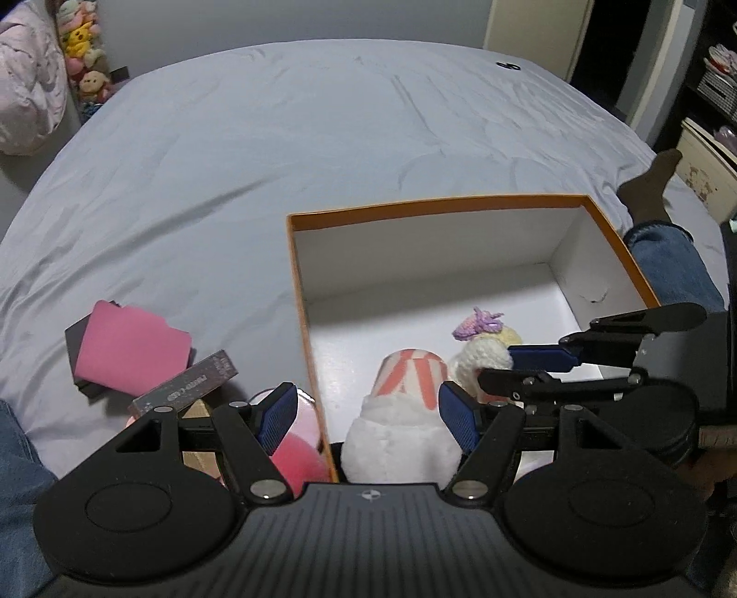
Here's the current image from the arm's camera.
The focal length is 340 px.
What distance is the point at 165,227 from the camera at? 29 cm.
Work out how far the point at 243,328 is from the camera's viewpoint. 24 cm.
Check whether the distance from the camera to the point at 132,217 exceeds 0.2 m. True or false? True.
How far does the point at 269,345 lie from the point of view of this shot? 24 cm.
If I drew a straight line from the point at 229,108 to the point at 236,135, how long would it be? 11 cm.
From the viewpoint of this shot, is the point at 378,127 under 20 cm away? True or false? False.
